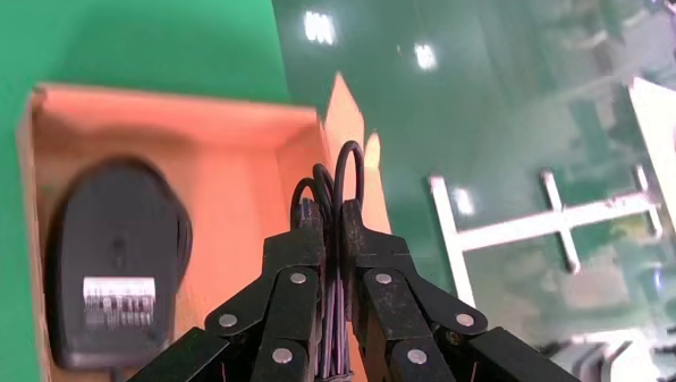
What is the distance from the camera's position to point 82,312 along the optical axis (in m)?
0.219

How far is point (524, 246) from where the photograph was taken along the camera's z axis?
2.075 meters

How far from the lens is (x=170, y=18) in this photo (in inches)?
13.56

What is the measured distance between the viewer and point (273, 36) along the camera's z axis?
16.29 inches

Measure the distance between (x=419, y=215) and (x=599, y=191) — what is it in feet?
5.366

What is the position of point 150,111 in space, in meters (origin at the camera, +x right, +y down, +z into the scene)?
(-0.101, -0.043, 0.260)

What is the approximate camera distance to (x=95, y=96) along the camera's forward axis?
0.228 m

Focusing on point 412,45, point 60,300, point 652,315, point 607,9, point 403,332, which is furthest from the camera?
point 607,9

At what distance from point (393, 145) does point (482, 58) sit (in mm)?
948

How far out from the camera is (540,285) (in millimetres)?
2066

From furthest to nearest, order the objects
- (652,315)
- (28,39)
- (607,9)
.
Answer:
1. (607,9)
2. (652,315)
3. (28,39)

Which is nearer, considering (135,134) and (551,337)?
(135,134)

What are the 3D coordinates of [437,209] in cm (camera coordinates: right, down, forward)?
(33.8, 6.4, 173.5)

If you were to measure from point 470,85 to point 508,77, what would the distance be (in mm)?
407

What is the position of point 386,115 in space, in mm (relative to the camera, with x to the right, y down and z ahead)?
(159, -255, 1699)

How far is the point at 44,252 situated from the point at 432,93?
6.002 ft

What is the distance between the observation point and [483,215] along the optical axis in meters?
1.947

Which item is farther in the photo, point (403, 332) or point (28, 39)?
point (28, 39)

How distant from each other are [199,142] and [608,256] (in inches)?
107.33

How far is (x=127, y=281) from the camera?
23.5cm

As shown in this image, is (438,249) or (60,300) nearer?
(60,300)

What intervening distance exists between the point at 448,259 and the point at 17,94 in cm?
157.0

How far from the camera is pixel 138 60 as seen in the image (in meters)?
0.317
